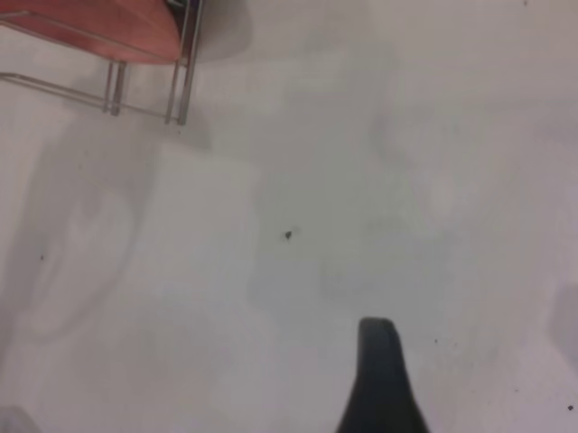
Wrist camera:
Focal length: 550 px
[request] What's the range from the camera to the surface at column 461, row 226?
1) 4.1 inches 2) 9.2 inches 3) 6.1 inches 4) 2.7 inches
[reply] 2
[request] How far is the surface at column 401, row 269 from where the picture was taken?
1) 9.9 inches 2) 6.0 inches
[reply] 1
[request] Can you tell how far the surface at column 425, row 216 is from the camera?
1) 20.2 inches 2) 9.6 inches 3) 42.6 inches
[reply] 2
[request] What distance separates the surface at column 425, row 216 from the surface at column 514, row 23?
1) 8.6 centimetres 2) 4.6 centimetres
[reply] 1
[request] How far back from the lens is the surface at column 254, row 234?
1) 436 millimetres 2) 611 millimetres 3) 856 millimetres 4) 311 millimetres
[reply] 4
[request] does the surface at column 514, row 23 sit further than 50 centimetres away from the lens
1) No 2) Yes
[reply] 1
